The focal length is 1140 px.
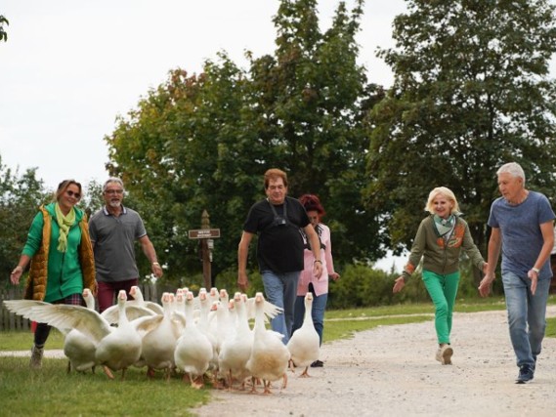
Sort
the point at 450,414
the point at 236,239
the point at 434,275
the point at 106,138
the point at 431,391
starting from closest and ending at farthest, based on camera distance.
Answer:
the point at 450,414 → the point at 431,391 → the point at 434,275 → the point at 236,239 → the point at 106,138

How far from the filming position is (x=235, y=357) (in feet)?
35.1

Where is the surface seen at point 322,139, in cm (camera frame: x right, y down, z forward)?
(192, -296, 4844)

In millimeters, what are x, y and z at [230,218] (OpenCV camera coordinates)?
(-2087, 426, 49503)

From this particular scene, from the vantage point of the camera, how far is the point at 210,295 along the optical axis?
1188cm

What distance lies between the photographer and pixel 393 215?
47.2 metres

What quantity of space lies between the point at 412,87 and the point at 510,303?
3517 centimetres

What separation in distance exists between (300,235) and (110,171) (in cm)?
5489

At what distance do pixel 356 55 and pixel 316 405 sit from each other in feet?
140

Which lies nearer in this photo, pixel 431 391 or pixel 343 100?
pixel 431 391

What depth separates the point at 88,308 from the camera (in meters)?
11.7

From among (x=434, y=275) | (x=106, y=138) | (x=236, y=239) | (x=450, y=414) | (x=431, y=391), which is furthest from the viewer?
(x=106, y=138)

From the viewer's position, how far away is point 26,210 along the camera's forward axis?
37.9 metres

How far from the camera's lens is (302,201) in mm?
14586

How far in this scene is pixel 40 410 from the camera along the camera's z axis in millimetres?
8815

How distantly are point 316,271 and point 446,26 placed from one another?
110 ft

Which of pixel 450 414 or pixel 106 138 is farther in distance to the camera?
pixel 106 138

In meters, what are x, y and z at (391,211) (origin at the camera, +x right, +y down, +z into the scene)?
(4.96, 0.13, 49.71)

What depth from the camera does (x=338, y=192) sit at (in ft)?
157

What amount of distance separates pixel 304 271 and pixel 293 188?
34728mm

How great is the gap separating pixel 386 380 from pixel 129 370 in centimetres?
294

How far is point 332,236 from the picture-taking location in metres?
48.0

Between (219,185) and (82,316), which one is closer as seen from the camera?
(82,316)
